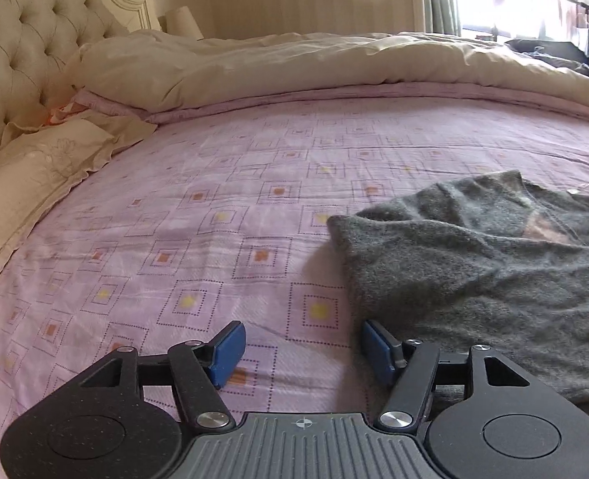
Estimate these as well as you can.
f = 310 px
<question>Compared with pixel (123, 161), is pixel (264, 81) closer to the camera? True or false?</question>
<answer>false</answer>
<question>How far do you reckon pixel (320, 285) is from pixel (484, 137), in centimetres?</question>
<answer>31.3 cm</answer>
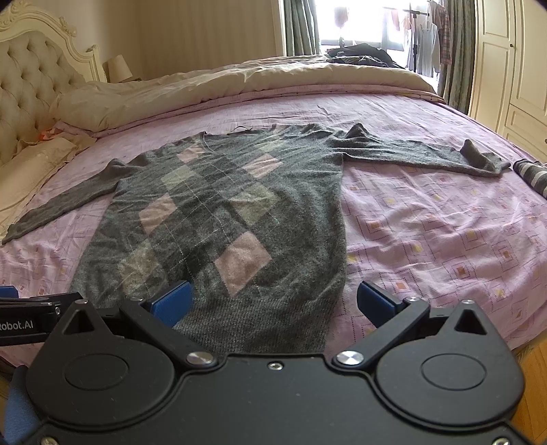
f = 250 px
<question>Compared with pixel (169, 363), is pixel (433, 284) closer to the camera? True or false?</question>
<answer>false</answer>
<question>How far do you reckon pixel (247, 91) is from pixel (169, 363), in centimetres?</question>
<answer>93.1 cm</answer>
